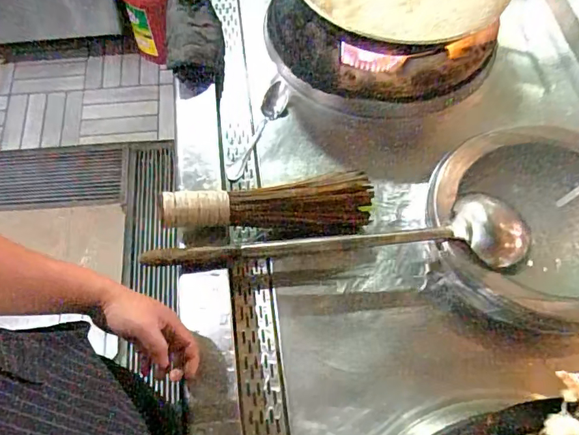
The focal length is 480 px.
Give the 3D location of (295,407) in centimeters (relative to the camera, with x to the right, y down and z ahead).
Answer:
(0.6, 24.2, 59.6)

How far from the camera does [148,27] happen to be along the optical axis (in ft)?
5.985

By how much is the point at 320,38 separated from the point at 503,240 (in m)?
0.424

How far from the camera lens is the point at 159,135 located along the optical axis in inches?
69.39

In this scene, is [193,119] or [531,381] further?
[193,119]

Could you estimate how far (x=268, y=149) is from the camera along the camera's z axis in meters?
0.809

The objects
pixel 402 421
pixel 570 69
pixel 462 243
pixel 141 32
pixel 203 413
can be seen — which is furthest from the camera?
pixel 141 32

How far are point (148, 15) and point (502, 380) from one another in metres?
1.693

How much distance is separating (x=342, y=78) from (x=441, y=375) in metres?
0.492

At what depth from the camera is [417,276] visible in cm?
71.2

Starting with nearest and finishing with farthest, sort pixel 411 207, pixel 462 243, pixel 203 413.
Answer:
pixel 203 413, pixel 462 243, pixel 411 207

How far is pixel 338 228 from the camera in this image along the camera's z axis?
0.707 metres

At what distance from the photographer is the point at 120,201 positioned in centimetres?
157.9

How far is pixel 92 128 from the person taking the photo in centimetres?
185.2

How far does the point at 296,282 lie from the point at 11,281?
0.376 meters

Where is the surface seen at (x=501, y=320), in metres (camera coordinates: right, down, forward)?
(0.275, 0.139, 0.671)

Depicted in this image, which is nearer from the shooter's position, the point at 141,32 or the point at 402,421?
the point at 402,421

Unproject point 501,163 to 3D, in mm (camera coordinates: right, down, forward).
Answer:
(298, -74, 750)

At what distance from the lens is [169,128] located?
176.8 centimetres

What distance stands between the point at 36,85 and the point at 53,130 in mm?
197

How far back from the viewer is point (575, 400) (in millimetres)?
491

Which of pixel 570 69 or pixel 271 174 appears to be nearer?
pixel 271 174

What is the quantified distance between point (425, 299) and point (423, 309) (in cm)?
1.6
